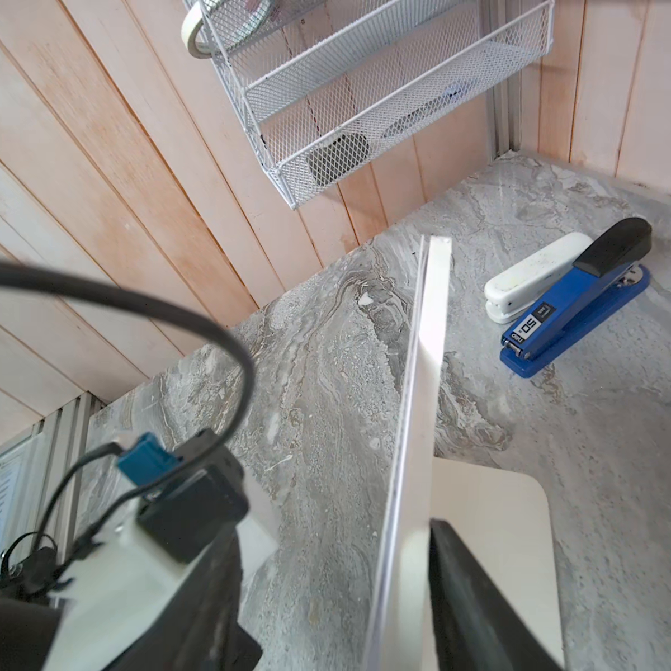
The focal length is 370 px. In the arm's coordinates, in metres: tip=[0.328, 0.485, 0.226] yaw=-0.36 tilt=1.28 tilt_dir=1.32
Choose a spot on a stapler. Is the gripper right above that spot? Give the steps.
Stapler: pixel (572, 301)
Where the gripper would land: (458, 662)
Gap right in the picture: about 0.145 m
Gap up in the picture: about 0.206 m
Picture right, in the arm's axes = (cos(yaw), sin(yaw)) = (cos(-0.36), sin(-0.36)) = (0.936, -0.352)
Picture up, in the arm's axes = (-sin(yaw), cos(yaw)) = (0.352, 0.936)
Move = gap right * picture right + gap up * picture up = 0.145 * (0.936, -0.352) + 0.206 * (0.352, 0.936) = (0.208, 0.142) m
Target = tip + move = (0.328, 0.485) + (0.208, 0.142) = (0.536, 0.627) m
Distance to move = sqrt(0.208^2 + 0.142^2) = 0.252 m
Lined up (within 0.02 m)? 0.252 >= 0.02, so no
